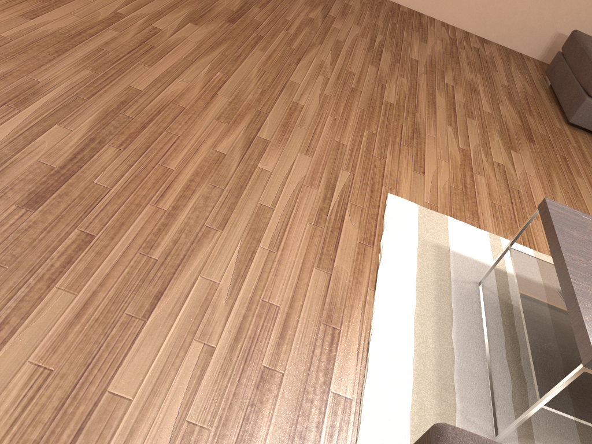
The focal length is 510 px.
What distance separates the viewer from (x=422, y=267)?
2.47m

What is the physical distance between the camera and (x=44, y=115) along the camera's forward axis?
247 cm

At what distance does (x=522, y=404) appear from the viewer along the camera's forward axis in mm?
2028

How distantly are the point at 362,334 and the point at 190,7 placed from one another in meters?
3.08

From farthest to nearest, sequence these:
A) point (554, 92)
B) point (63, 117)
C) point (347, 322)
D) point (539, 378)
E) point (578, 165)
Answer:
point (554, 92) > point (578, 165) > point (63, 117) > point (347, 322) > point (539, 378)

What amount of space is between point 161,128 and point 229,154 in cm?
38

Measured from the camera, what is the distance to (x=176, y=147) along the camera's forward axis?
260 centimetres

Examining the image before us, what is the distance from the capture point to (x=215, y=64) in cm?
342

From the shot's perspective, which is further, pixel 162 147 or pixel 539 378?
pixel 162 147

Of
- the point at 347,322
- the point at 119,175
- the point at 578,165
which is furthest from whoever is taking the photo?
the point at 578,165

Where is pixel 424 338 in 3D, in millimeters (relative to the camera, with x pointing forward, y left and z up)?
(2130, -532, -484)

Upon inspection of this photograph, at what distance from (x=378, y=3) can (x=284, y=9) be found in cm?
162

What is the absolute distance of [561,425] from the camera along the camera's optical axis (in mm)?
2006

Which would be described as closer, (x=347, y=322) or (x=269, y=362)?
(x=269, y=362)

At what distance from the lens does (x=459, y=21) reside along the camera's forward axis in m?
5.98

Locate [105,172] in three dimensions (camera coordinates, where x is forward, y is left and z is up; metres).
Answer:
(2.30, 0.85, 0.22)

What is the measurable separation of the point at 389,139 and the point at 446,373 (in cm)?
177

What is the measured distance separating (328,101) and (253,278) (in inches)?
71.6

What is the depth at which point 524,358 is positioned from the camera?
7.30 feet

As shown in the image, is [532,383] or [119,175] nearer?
[532,383]

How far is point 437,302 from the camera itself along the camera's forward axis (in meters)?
2.32

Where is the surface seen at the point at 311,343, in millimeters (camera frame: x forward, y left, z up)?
(1940, -60, -461)

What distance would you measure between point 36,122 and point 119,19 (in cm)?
140
